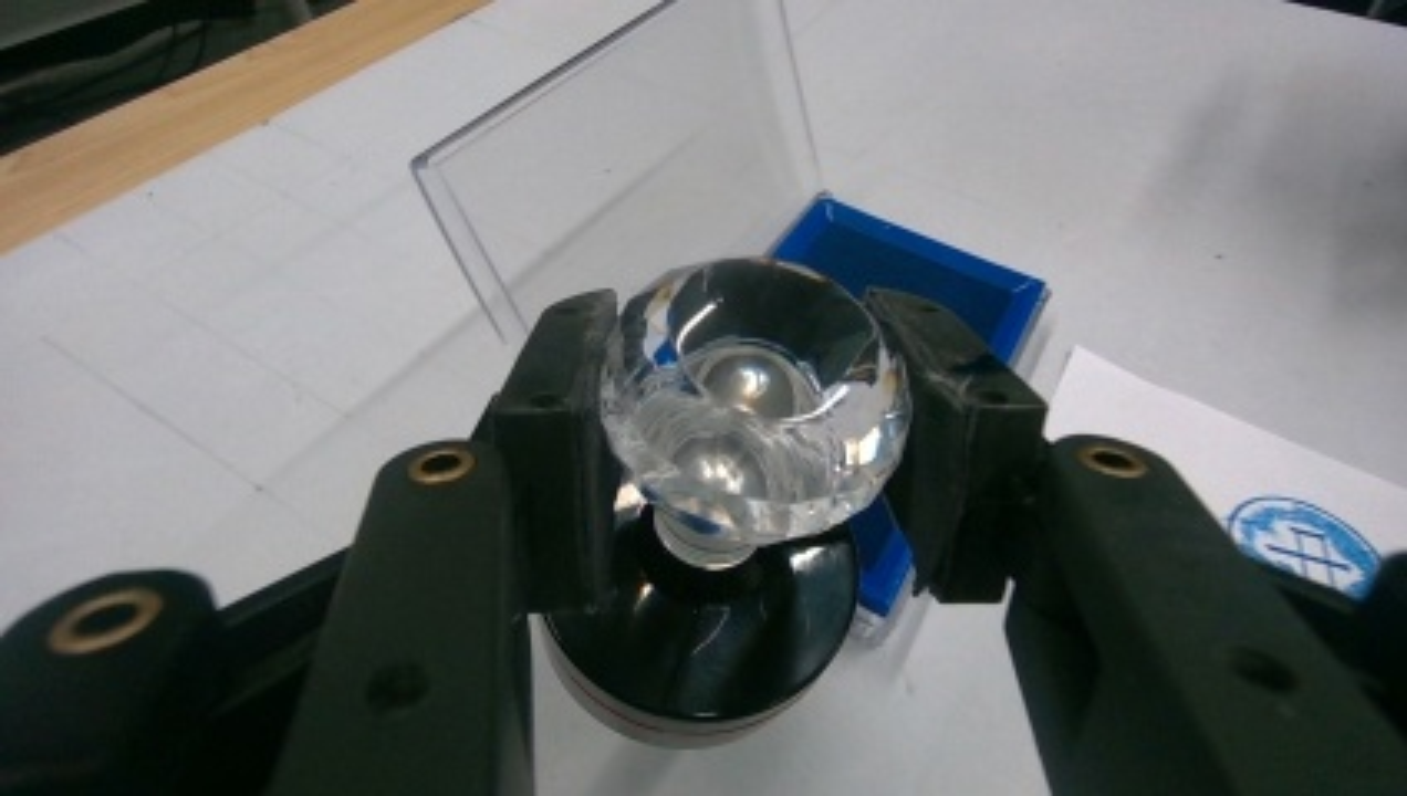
Input: Rebuilding this photo as paper cutout layers, should the faceted crystal knob be placed in front of the round stamp?
Output: yes
Input: Would the round stamp be in the half of this photo touching the neighbouring image if the neighbour went on the left?
Output: no
Input: Moving straight from the camera at a steady speed, which of the faceted crystal knob or the round stamp would be reached sooner?
Output: the faceted crystal knob
Input: Looking at a see-through print of this image from the printed side, is the round stamp to the left or right of the faceted crystal knob?
Output: right
Input: If you convert top-origin pixel y to y-up coordinates using y' = height - y, which has the smaller y', the round stamp or the faceted crystal knob?
Output: the round stamp
